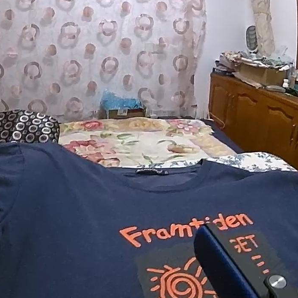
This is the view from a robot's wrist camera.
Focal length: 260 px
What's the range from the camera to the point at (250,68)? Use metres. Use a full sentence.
Seen from the camera, the point at (250,68) lies at a depth of 1.852 metres.
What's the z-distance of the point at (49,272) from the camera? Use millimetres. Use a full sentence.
The distance between the lens and the point at (49,272) is 230 millimetres.
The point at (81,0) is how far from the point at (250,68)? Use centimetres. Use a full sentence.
In the real scene, the point at (250,68) and the point at (81,0) are separated by 140.8 centimetres, point to point.
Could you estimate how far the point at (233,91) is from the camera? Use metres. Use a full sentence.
Measured from the camera, the point at (233,91) is 2.092 metres away.
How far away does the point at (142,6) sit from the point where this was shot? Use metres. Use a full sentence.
The point at (142,6) has a depth from the camera of 1.970 metres.
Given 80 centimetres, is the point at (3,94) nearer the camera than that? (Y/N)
N.
